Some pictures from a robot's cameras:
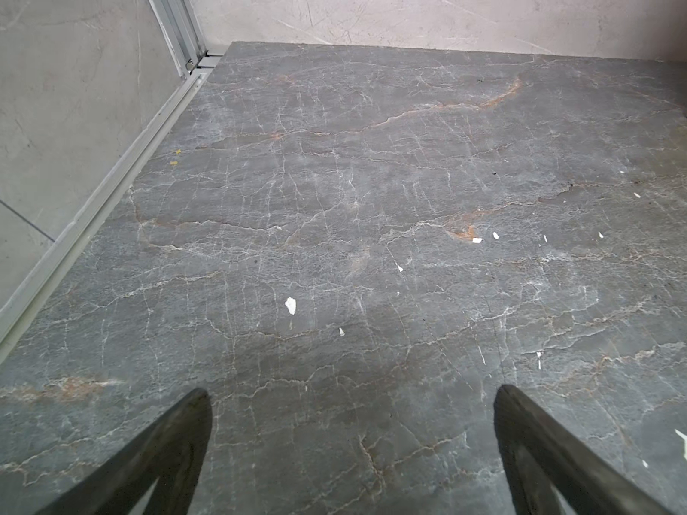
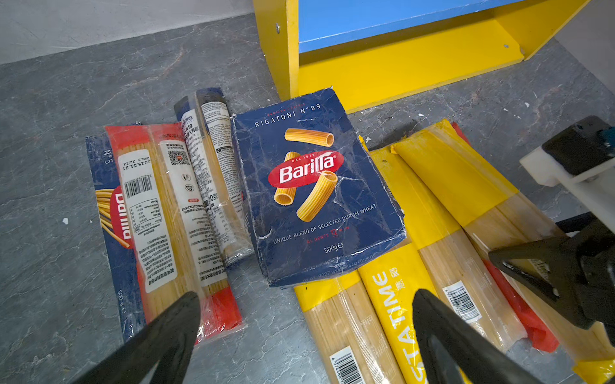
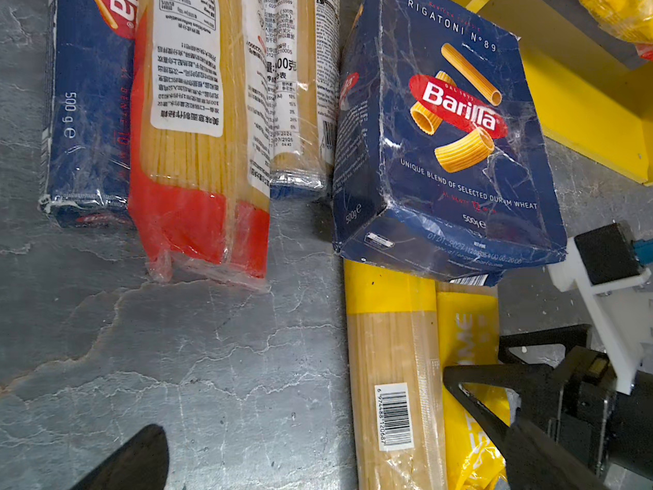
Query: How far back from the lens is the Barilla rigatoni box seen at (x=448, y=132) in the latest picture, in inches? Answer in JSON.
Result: {"answer_in": 9.2}
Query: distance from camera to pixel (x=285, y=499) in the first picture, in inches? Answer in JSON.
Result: {"answer_in": 5.1}
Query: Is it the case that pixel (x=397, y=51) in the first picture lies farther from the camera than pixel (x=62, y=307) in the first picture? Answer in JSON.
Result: {"answer": true}
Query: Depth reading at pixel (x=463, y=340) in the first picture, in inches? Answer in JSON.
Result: {"answer_in": 6.3}
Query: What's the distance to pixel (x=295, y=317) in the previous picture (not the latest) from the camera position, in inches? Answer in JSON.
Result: {"answer_in": 10.8}
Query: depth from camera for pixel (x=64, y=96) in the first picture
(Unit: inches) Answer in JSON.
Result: {"answer_in": 10.1}
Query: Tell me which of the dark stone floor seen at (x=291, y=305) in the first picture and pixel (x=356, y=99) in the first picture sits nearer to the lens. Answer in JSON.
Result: {"answer": "dark stone floor seen at (x=291, y=305) in the first picture"}
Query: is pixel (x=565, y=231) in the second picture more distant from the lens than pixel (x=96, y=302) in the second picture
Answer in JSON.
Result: {"answer": false}
